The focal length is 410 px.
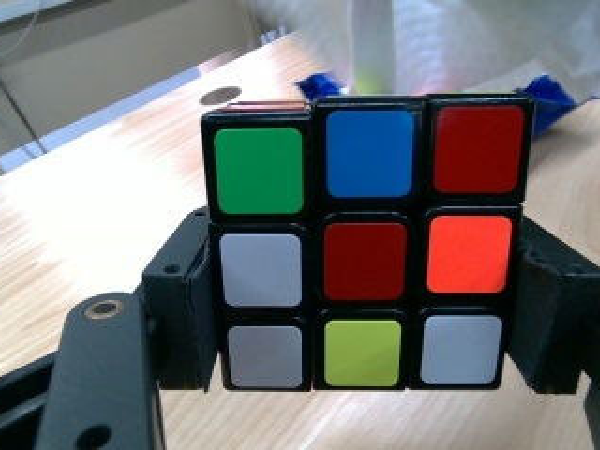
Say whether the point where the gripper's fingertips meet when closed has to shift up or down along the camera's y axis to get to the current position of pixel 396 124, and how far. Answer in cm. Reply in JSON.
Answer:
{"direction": "up", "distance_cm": 2.1}

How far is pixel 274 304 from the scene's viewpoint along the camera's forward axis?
0.280ft

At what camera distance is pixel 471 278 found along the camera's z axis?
82 mm

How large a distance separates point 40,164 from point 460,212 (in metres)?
0.452

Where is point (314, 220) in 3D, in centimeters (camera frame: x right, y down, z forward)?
(0.3, -0.1, 8.2)

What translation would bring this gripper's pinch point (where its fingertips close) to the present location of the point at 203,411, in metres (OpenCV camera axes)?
(-0.054, 0.079, 0.065)

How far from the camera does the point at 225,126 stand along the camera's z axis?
0.254ft

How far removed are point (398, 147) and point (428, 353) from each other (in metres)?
0.043

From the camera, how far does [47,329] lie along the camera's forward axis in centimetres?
23.3

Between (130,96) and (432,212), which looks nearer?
(432,212)

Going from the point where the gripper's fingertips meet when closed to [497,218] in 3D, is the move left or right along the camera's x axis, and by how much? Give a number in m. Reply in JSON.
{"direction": "right", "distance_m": 0.027}

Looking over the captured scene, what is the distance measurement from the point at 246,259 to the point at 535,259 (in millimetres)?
57

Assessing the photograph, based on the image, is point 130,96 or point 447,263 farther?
point 130,96

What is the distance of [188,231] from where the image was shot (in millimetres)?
91

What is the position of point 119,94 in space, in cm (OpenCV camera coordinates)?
(-67.4, -48.6, 152.7)

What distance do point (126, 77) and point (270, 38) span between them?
2.341 ft

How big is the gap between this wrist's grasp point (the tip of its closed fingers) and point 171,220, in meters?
0.209

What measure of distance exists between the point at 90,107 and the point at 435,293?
1654 millimetres

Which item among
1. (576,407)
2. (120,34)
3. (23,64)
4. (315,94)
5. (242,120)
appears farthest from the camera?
(120,34)

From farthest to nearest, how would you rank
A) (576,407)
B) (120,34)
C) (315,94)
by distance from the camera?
1. (120,34)
2. (315,94)
3. (576,407)

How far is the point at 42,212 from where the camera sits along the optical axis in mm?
338

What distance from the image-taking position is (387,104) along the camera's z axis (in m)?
0.075

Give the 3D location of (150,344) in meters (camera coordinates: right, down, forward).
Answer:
(-0.025, 0.020, 0.070)

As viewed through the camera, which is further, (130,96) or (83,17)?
(130,96)

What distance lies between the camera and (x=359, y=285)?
0.275 feet

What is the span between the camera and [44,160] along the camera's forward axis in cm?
42.1

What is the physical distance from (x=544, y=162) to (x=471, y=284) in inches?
8.80
